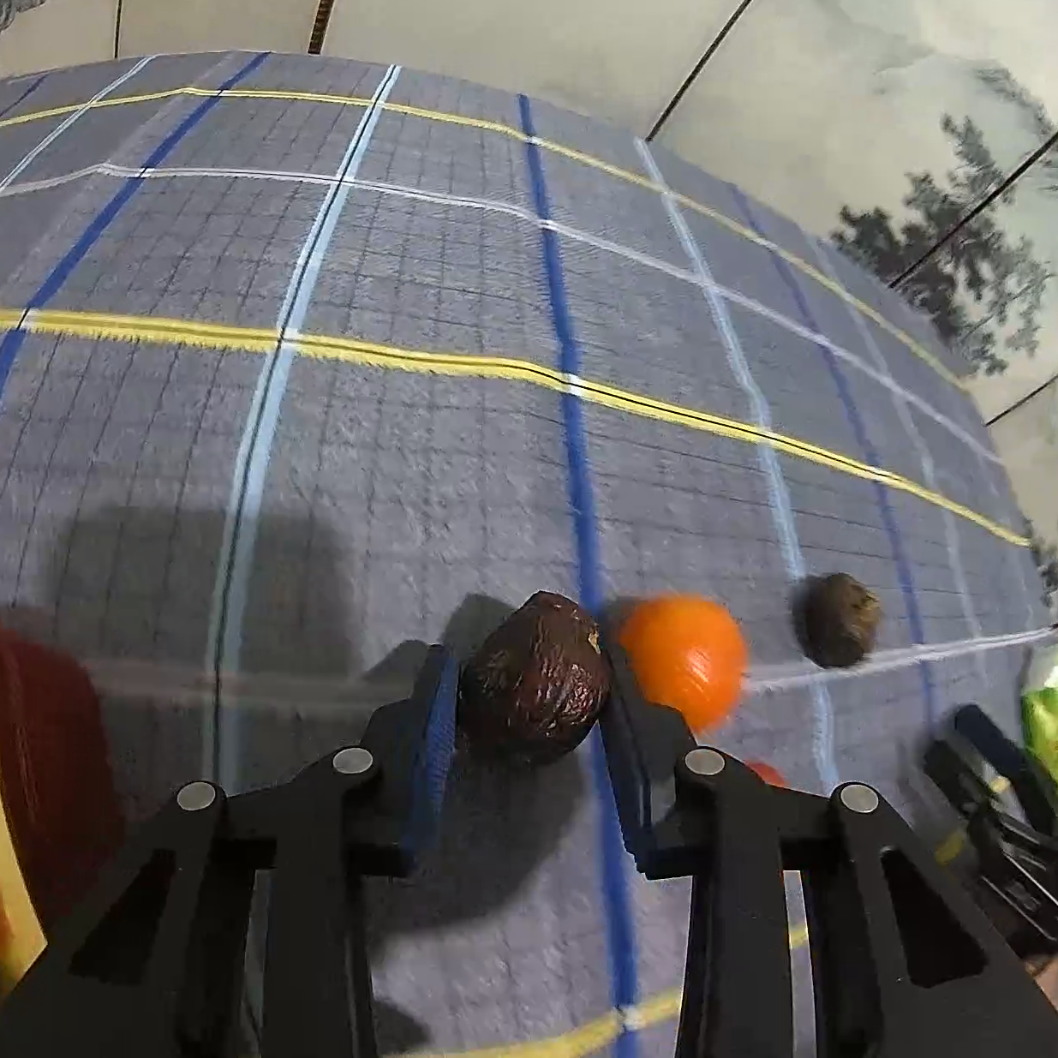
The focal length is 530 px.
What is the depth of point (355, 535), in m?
0.138
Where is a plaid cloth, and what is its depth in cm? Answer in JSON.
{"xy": [387, 493], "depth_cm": 14.7}
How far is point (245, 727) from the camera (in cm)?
10.8
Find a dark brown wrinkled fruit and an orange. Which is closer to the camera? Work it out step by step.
Dark brown wrinkled fruit: pixel (534, 686), depth: about 9.8 cm
Orange: pixel (683, 660), depth: about 12.5 cm
Depths: 9.8 < 12.5
Answer: dark brown wrinkled fruit
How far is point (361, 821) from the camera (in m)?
0.064
